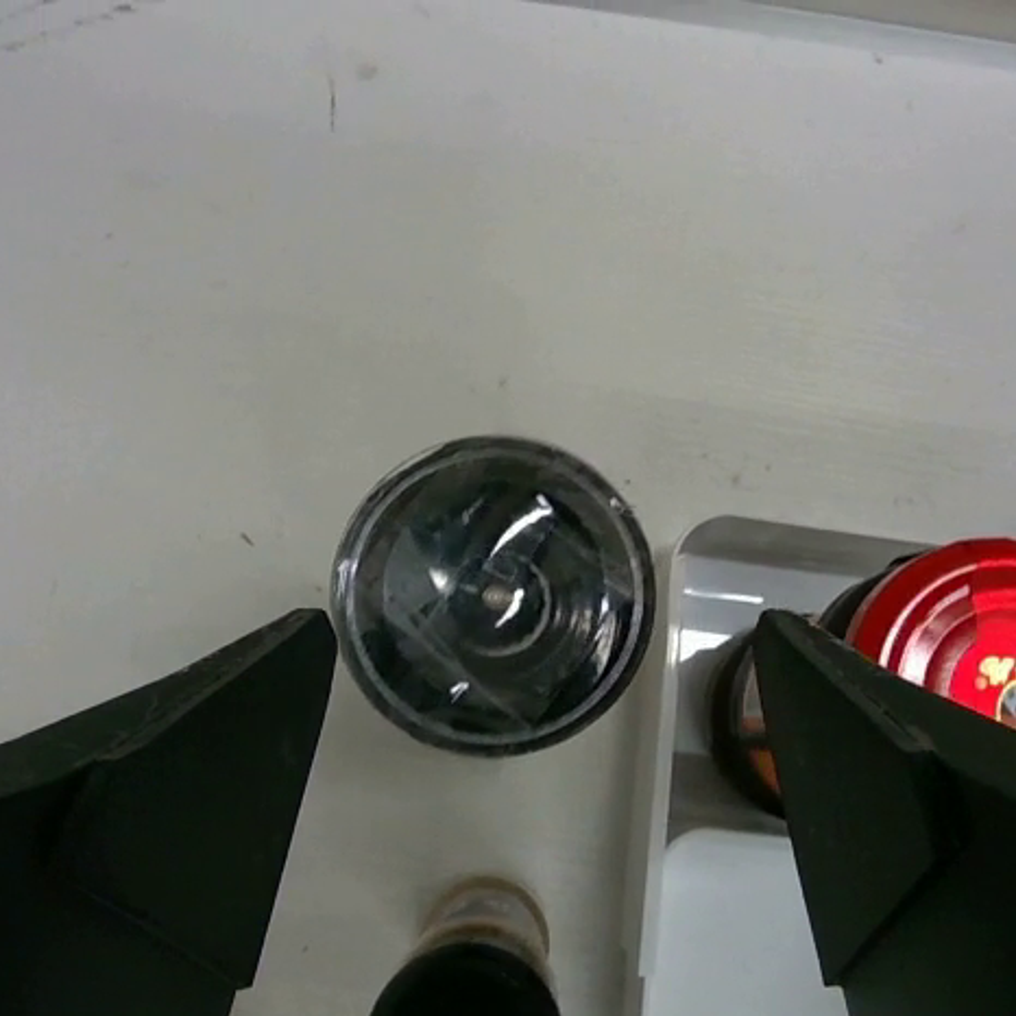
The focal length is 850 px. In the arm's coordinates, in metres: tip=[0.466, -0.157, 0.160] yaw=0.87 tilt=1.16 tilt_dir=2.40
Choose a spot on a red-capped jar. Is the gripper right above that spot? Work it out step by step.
Red-capped jar: pixel (999, 622)
Spot straight below the gripper: (537, 640)
Error right in the picture ≈ 0.088 m
Error up in the picture ≈ 0.003 m
Picture right, in the arm's axes = (cos(yaw), sin(yaw)) = (cos(0.87), sin(0.87)) = (0.645, 0.764)
Picture up, in the arm's axes = (-sin(yaw), cos(yaw)) = (-0.764, 0.645)
Move = error right × picture right + error up × picture up = 0.088 × (0.645, 0.764) + 0.003 × (-0.764, 0.645) = (0.054, 0.069) m
Goal = tip + move = (0.466, -0.157) + (0.054, 0.069) = (0.520, -0.088) m
Distance to move = √(0.054² + 0.069²) = 0.088 m
Lined up (within 0.02 m)? 0.088 ≥ 0.02, so no
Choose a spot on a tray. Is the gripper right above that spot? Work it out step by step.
Tray: pixel (722, 958)
Spot straight below the gripper: (537, 640)
Error right in the picture ≈ 0.067 m
Error up in the picture ≈ -0.081 m
Picture right, in the arm's axes = (cos(yaw), sin(yaw)) = (cos(0.87), sin(0.87)) = (0.645, 0.764)
Picture up, in the arm's axes = (-sin(yaw), cos(yaw)) = (-0.764, 0.645)
Move = error right × picture right + error up × picture up = 0.067 × (0.645, 0.764) + (-0.081) × (-0.764, 0.645) = (0.105, -0.001) m
Goal = tip + move = (0.466, -0.157) + (0.105, -0.001) = (0.571, -0.158) m
Distance to move = √(0.105² + (-0.001)²) = 0.105 m
Lined up (within 0.02 m)? 0.105 ≥ 0.02, so no
